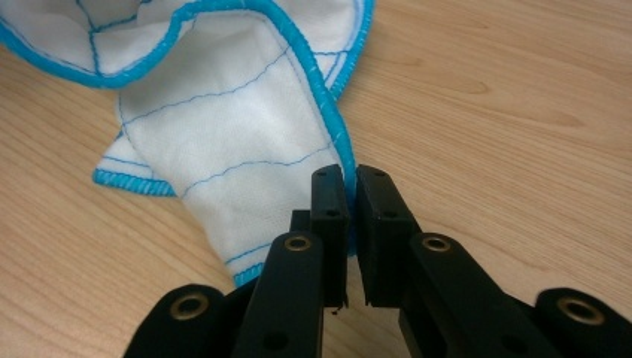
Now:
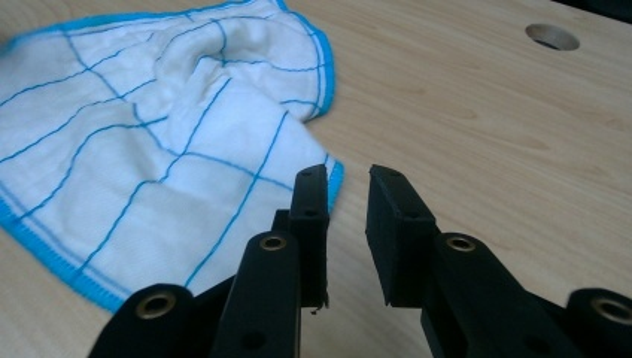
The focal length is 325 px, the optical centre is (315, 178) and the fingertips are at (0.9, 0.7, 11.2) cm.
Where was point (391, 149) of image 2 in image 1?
[385, 141]
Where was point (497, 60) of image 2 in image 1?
[508, 16]
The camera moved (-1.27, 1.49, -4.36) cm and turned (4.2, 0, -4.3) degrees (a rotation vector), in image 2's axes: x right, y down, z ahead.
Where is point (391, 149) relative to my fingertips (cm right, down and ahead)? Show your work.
Same point in image 1: (385, 141)
Lens distortion: small
With the camera's turn undone = (385, 141) rotated by (-4.2, 0, 4.3) degrees = (386, 170)
Disparity in y = 170 - 149 = 21 px
Pixels from centre = 170 - 178 = -8 px
Depth = (focal length * move down - pixels from centre * move ahead) / disparity = (325 * 1.49 - (-8) * (-4.36)) / 21 = (484.25 - 34.88) / 21 = 449.37 / 21 = 21.4 cm
Right of the camera = (x - centre x) * depth / focal length = (391 - 315) * 21.4 / 325 = 5.0 cm
Down from the camera = (y - centre y) * depth / focal length = (149 - 178) * 21.4 / 325 = -1.9 cm
Offset = (right, down, depth) - fingertips = (5.0, -1.9, 21.4) - (0.9, 0.7, 11.2) = (4.1, -2.6, 10.2) cm
Would the fingertips close on that exact spot? no
